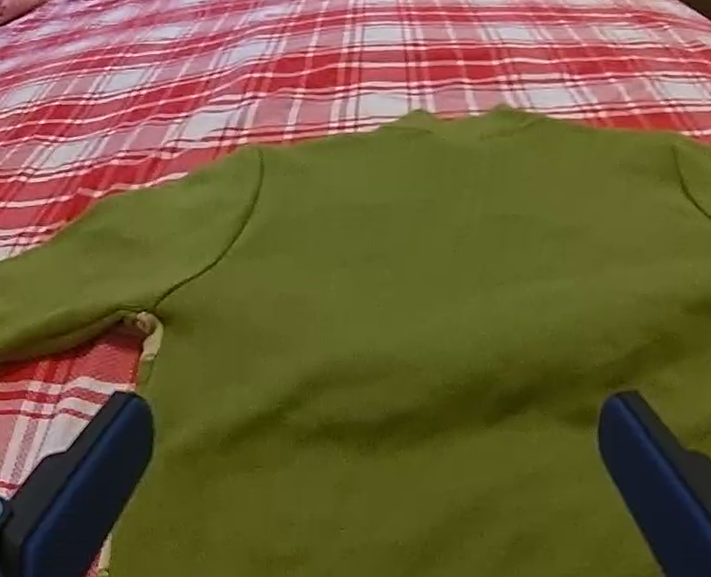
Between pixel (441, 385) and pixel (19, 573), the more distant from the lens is pixel (441, 385).
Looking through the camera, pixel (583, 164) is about 14.3 inches away.
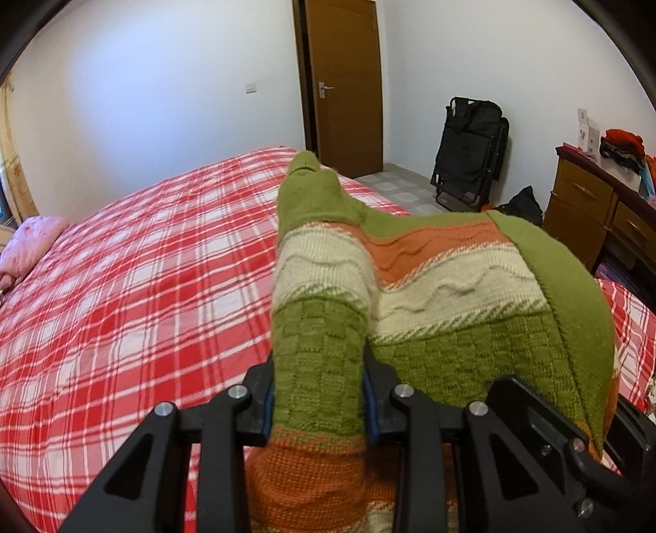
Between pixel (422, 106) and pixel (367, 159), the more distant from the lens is pixel (367, 159).
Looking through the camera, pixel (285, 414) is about 2.8 inches away.
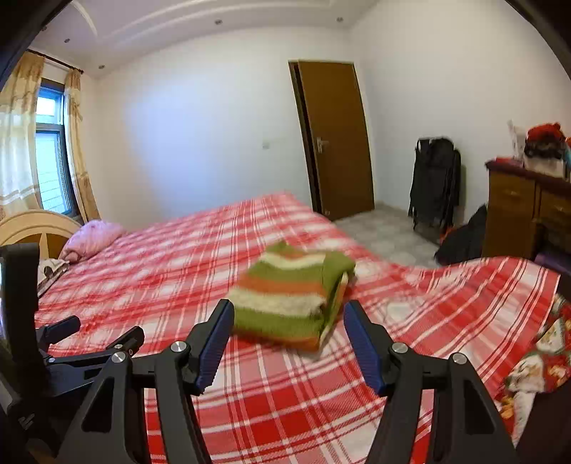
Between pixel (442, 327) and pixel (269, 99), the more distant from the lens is pixel (269, 99).
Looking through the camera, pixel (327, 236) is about 26.8 inches away.
